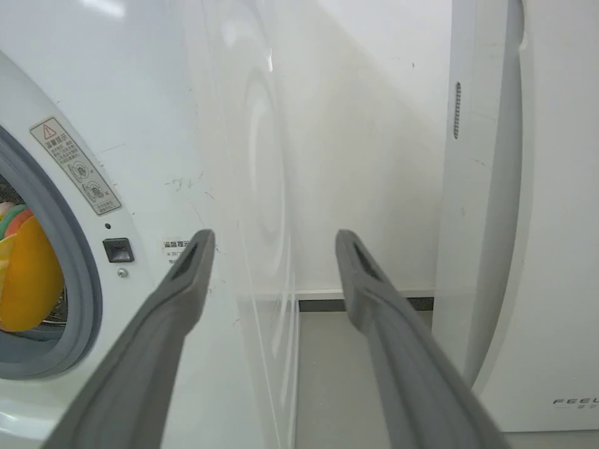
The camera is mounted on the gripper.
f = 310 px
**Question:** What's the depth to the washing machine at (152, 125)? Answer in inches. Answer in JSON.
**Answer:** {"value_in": 7.3}

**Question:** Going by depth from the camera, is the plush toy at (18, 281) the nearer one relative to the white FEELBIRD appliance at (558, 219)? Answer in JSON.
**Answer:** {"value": true}

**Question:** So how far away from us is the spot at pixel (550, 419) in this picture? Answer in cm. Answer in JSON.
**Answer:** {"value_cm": 52.3}

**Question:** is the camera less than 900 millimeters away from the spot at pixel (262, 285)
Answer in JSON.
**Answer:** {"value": true}

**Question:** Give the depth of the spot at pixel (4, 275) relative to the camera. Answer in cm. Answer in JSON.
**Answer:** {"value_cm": 28.2}

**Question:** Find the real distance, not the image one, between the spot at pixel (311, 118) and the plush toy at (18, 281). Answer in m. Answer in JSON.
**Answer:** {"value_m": 0.581}

